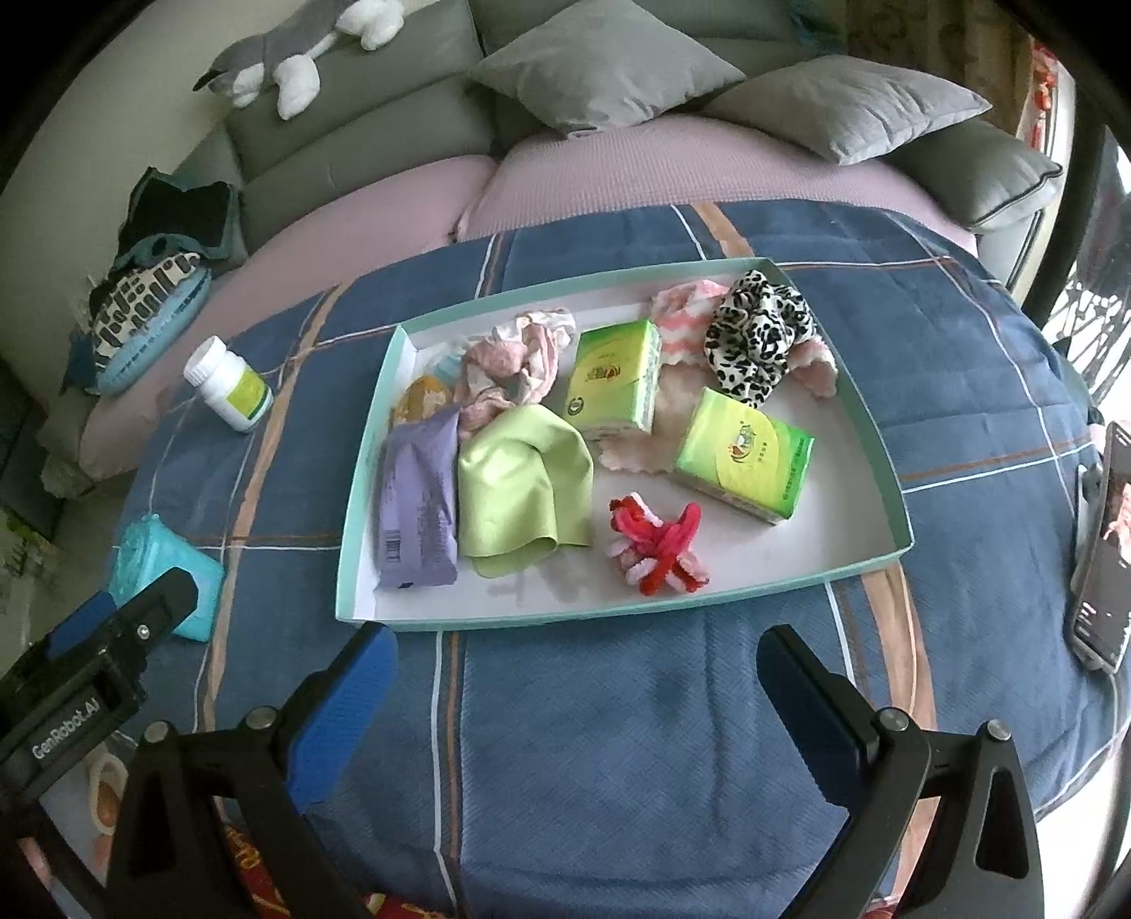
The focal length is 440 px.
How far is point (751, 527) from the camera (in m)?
0.21
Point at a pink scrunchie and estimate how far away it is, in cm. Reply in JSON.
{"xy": [517, 365], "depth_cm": 22.1}
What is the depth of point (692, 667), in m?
0.18
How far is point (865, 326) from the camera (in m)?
0.24
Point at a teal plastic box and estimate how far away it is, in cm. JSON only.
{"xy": [203, 575], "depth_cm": 24.9}
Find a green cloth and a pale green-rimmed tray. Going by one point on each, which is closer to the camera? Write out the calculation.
Green cloth: at (527, 488), depth ~ 22.6 cm
Pale green-rimmed tray: at (874, 453), depth ~ 18.8 cm
Depths: 18.8 < 22.6
Closer to the camera: pale green-rimmed tray
